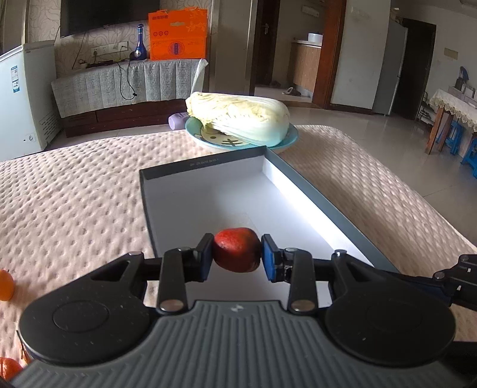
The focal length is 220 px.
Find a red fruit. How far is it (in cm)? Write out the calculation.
Pixel: (237, 249)
Edge pixels: (237, 227), (237, 272)
Size in pixels = 272 − 227 = 45 px
Physical size ≈ 2.8 cm
Depth = focal length × physical size ÷ size in pixels = 220 × 2.8 ÷ 45 = 13.7 cm
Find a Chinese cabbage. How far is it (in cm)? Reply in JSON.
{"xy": [238, 116], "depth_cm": 35.9}
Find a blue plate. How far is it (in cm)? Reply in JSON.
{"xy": [286, 143], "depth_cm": 37.0}
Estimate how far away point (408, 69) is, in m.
2.46
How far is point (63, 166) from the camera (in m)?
0.31
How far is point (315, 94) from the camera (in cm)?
250.6
